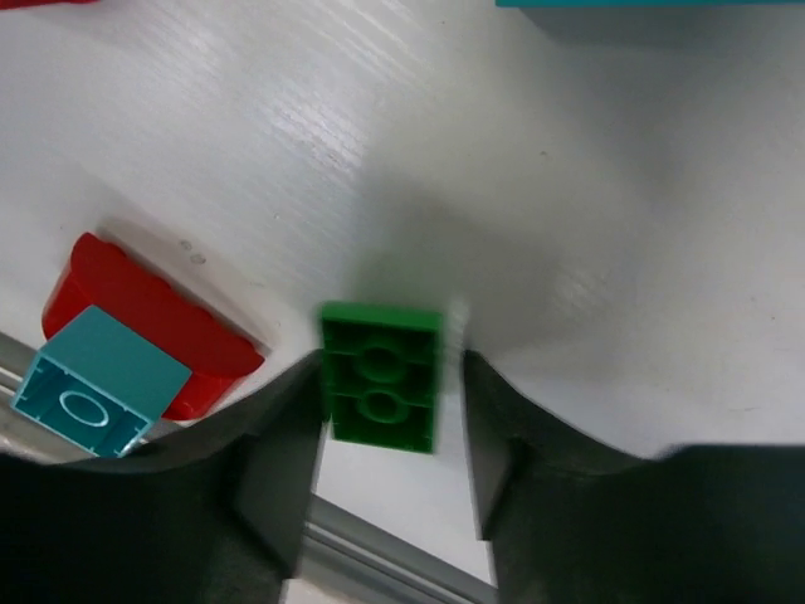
Prompt: The green brick less wide than 0.06 m?
A: Yes
B: No
Response: A

Prompt: depth from camera for the red lego at (102,277)
A: 0.136 m
B: 0.258 m
C: 0.490 m
Response: A

Prompt: What is the distance between the camera and the green brick?
A: 0.059 m
B: 0.127 m
Response: B

